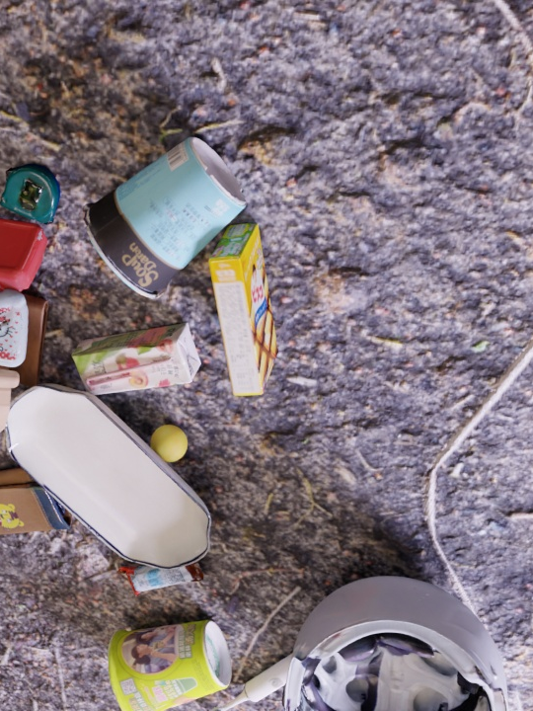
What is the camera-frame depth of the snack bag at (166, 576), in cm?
107.6
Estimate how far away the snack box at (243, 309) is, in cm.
84.5
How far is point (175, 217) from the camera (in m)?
0.761
